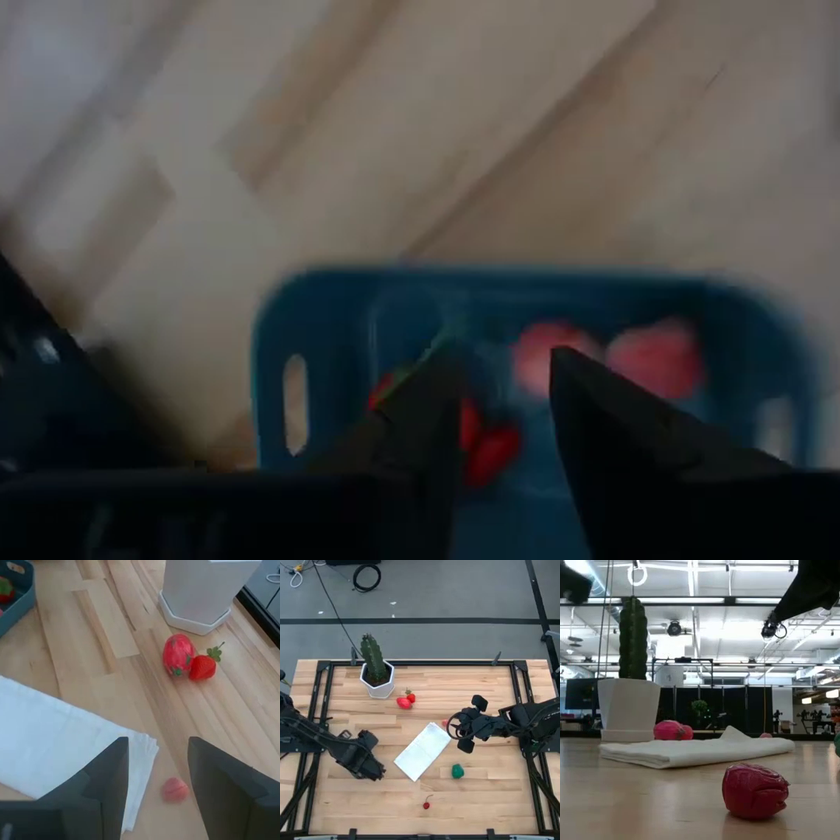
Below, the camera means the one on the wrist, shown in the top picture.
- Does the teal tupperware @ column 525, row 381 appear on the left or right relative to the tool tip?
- To line up with the teal tupperware @ column 525, row 381, the gripper must shift right.
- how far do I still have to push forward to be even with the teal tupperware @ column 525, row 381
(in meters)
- Looking down the gripper's axis, the fingertips are behind the teal tupperware @ column 525, row 381 by 0.06 meters.
